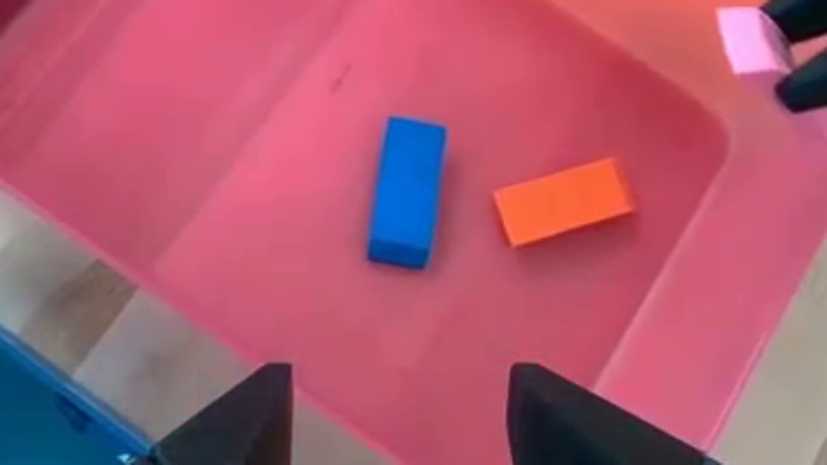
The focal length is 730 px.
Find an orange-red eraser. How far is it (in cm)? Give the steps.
Position in the image: (562, 203)
Endpoints: (499, 221), (625, 183)
Apparent span = sqrt((625 - 499)**2 + (221 - 183)**2) = 132 px
Actual span ~ 4.7 cm
Depth = focal length * actual span / apparent span = 730 * 4.7 / 132 = 26.0 cm
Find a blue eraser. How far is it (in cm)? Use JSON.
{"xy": [405, 194], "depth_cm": 24.1}
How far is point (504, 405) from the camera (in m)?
0.242
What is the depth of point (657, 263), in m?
0.256
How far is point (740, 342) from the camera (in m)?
0.194
